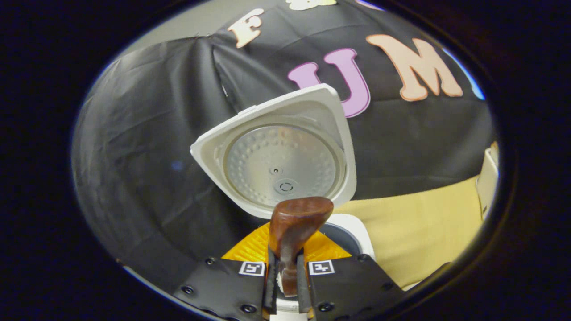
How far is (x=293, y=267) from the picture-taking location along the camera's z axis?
8.1 centimetres

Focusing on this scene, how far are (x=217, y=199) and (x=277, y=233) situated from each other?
0.700 metres

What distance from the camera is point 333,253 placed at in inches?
3.15

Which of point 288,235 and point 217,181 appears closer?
point 288,235

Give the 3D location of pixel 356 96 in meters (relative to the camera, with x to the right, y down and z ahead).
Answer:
(0.249, -0.275, 0.413)

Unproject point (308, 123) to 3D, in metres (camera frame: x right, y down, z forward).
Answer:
(0.027, -0.055, 0.165)

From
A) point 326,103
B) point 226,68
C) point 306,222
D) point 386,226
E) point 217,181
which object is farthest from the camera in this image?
point 226,68

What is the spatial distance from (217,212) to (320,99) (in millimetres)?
719

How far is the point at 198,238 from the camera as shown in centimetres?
48.2

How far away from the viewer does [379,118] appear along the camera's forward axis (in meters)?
0.408

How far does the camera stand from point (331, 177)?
20.0 cm

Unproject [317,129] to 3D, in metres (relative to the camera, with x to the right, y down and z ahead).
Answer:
(0.038, -0.047, 0.168)

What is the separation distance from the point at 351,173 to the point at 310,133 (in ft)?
0.275

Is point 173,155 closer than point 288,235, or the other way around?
point 288,235

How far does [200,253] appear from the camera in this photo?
0.448m

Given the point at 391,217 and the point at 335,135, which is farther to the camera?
the point at 391,217

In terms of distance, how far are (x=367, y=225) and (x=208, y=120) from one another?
82.2cm

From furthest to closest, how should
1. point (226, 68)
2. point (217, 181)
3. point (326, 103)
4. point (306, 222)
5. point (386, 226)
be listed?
point (226, 68), point (386, 226), point (217, 181), point (326, 103), point (306, 222)

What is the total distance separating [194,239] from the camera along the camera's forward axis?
0.463 meters

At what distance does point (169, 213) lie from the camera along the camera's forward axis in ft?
1.382

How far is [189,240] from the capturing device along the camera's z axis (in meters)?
0.440

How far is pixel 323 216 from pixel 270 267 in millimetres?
52

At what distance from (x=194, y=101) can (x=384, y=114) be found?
834 millimetres
